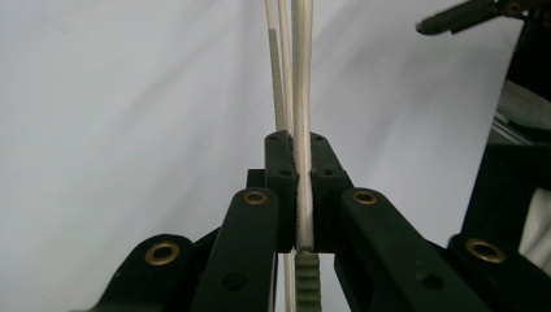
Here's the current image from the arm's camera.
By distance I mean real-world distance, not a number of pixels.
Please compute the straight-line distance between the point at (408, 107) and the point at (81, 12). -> 303 mm.
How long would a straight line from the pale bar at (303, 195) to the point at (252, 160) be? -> 129 mm.
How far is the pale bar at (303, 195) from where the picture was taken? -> 87 mm.
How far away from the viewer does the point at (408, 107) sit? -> 266 mm.
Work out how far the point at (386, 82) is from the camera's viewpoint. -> 273 mm.
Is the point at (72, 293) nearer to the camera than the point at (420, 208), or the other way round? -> The point at (72, 293).
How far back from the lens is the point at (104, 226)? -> 176 mm.
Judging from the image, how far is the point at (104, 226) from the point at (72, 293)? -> 39 mm.
